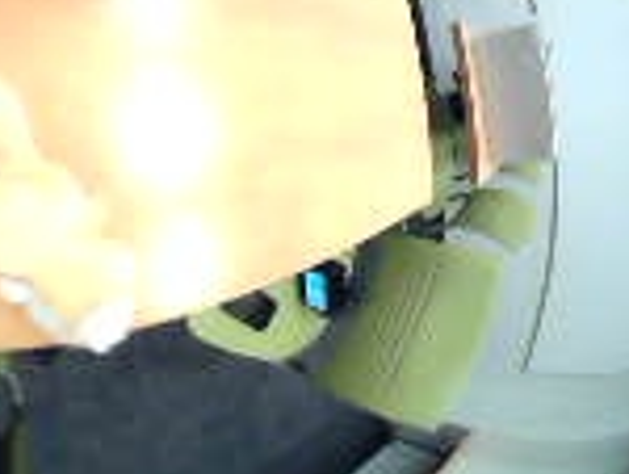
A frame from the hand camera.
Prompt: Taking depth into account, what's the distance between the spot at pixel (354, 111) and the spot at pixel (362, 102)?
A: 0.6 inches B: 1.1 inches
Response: B

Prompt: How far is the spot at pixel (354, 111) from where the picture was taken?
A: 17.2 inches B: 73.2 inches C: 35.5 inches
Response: A

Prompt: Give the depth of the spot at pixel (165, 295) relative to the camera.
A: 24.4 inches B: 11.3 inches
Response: B

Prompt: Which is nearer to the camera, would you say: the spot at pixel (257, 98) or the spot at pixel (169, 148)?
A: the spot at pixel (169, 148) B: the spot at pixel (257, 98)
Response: A

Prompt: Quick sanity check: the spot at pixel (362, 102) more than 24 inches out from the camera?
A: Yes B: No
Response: B

